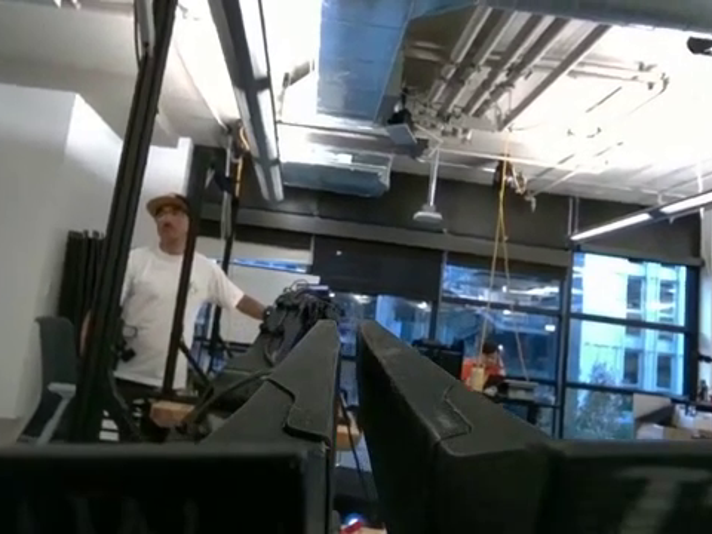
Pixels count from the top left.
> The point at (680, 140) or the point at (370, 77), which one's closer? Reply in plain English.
The nearer to the camera, of the point at (370, 77) and the point at (680, 140), is the point at (370, 77).
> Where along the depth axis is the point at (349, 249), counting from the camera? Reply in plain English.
Seen from the camera, the point at (349, 249) lies at a depth of 15.8 ft.
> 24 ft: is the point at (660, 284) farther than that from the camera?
no
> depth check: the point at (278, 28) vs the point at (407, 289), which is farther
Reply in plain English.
Of the pair the point at (278, 28) and the point at (407, 289), the one farther out is the point at (407, 289).
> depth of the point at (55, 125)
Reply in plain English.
The depth at the point at (55, 125) is 11.8 ft.
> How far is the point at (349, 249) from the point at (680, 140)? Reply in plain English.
The segment joining the point at (349, 249) and the point at (680, 140) has a length of 9.2 ft.
